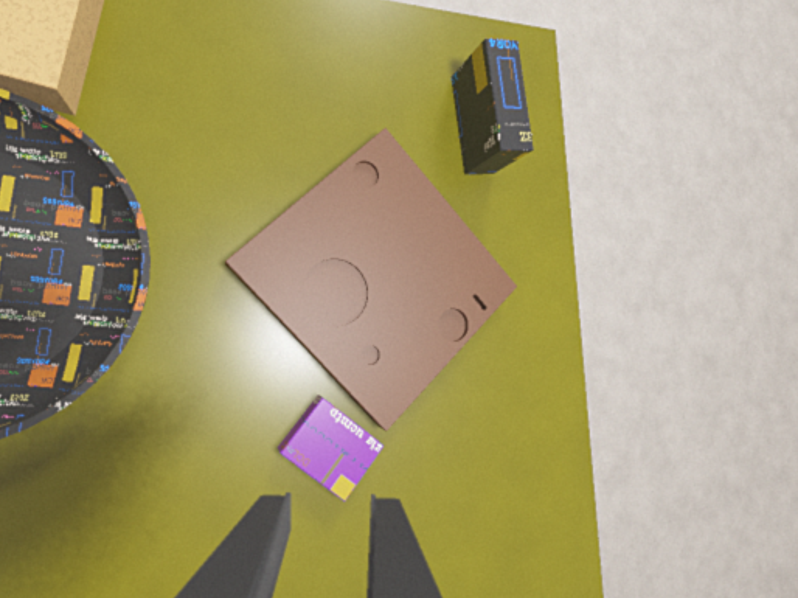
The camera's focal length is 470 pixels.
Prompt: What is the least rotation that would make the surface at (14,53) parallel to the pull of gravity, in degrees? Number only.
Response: 90

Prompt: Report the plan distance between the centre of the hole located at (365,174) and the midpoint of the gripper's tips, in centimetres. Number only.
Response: 18

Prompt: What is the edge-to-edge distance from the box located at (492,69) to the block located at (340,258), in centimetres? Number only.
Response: 4

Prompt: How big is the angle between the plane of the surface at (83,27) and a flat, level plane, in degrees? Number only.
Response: 90

